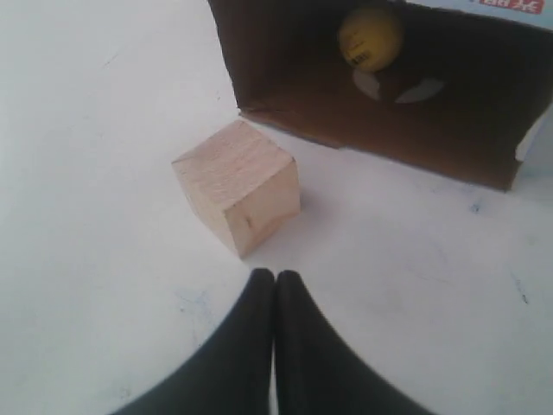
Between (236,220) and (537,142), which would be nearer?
(236,220)

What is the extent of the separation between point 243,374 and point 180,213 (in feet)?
0.93

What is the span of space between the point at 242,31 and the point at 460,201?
0.22 m

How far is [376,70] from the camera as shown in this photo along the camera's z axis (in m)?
0.42

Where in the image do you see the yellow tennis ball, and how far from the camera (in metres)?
[370,38], 0.399 metres

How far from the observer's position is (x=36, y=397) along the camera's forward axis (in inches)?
10.48

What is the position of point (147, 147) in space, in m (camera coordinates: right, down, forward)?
(-0.119, -0.039, 0.396)

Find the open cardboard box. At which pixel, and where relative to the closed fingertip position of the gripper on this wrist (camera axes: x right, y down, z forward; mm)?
(449, 130), offset (146, -81, 238)

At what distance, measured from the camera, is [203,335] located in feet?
0.92

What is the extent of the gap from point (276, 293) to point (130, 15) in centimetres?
55.1

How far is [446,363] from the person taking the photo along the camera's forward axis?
252 millimetres

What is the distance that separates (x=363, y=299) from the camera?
28.1cm

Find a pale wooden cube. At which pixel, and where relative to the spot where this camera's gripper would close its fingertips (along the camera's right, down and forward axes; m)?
(237, 184), offset (-0.024, -0.035, 0.153)

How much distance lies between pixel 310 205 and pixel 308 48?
196 mm

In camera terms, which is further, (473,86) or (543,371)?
(473,86)

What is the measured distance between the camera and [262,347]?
7.9 centimetres

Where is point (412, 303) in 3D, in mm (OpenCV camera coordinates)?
(88, 74, 276)

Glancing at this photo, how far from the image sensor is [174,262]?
12.43 inches

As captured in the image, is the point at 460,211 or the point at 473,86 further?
the point at 473,86

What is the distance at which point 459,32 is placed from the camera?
0.44 m
